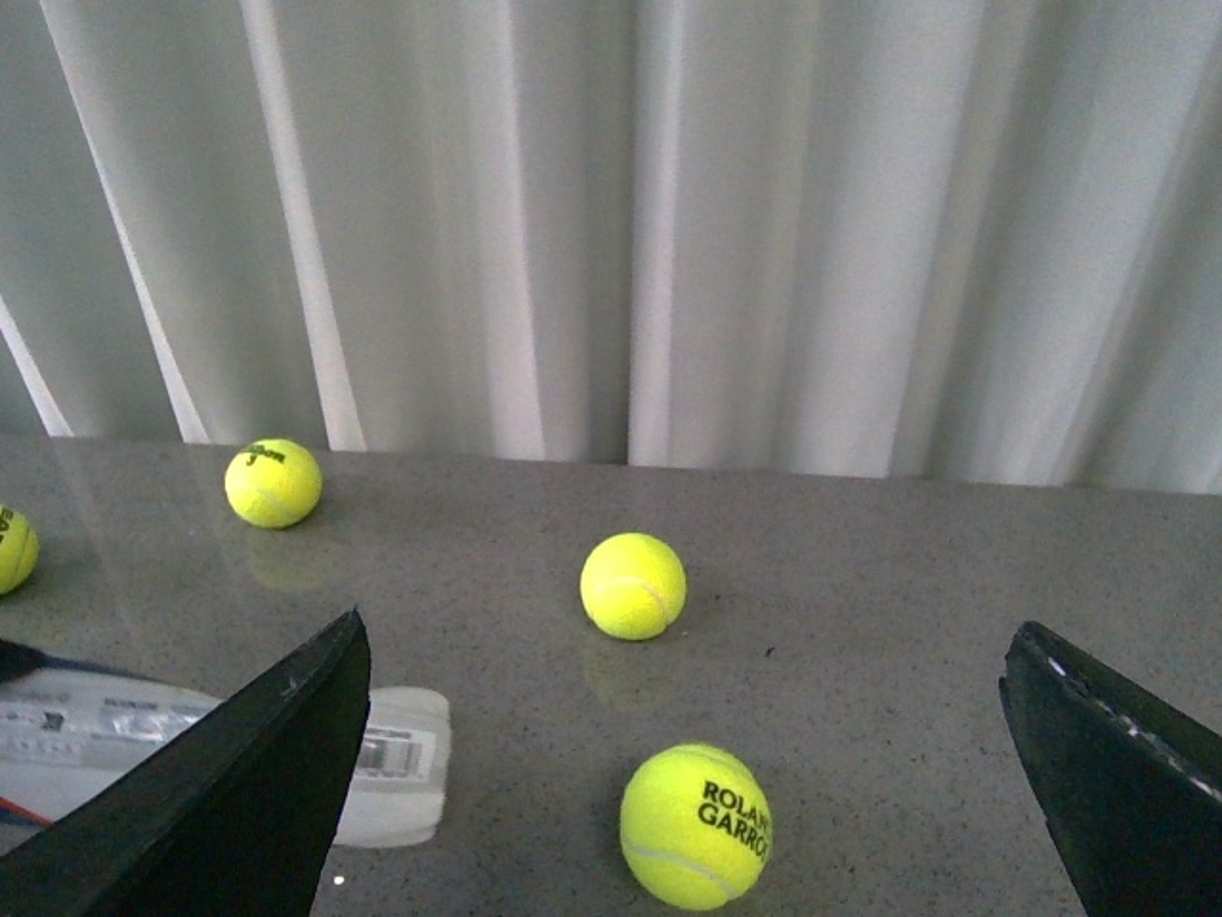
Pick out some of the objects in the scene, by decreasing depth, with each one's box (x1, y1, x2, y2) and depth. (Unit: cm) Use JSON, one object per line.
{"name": "yellow tennis ball", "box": [225, 439, 323, 529], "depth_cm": 57.0}
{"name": "yellow tennis ball", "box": [0, 506, 40, 594], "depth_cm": 52.2}
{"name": "yellow tennis ball", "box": [580, 533, 687, 640], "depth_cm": 46.4}
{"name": "yellow tennis ball", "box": [621, 743, 773, 911], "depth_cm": 31.5}

